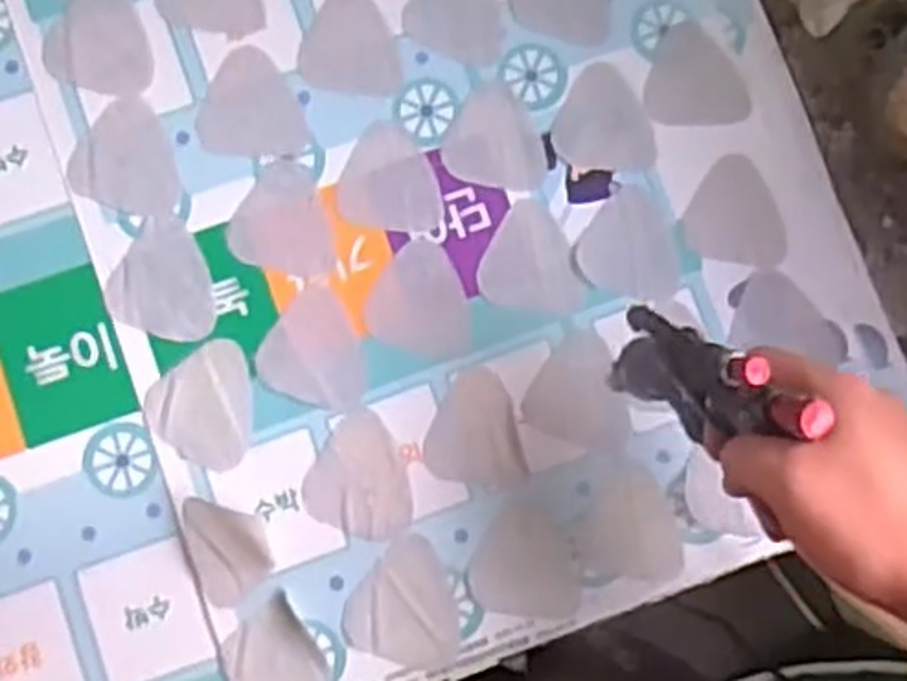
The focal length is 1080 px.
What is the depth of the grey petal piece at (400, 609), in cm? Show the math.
Endpoints: (409, 533), (410, 670)
Physical size ≈ 7.2 cm
Size in the image = sqrt((410 - 409)^2 + (670 - 533)^2) = 137 px
Depth = focal length * physical size / size in the image = 1080 * 7.2 / 137 = 56.8 cm
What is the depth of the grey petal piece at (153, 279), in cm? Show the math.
Endpoints: (173, 216), (173, 341)
Physical size ≈ 6.7 cm
Size in the image = 341 - 216 = 125 px
Depth = focal length * physical size / size in the image = 1080 * 6.7 / 125 = 57.9 cm
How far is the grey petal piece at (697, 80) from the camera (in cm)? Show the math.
Endpoints: (643, 96), (749, 96)
Physical size ≈ 5.9 cm
Size in the image = 749 - 643 = 106 px
Depth = focal length * physical size / size in the image = 1080 * 5.9 / 106 = 60.1 cm
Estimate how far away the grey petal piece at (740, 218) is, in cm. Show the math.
Endpoints: (734, 154), (734, 263)
Physical size ≈ 6.0 cm
Size in the image = 263 - 154 = 109 px
Depth = focal length * physical size / size in the image = 1080 * 6.0 / 109 = 59.4 cm
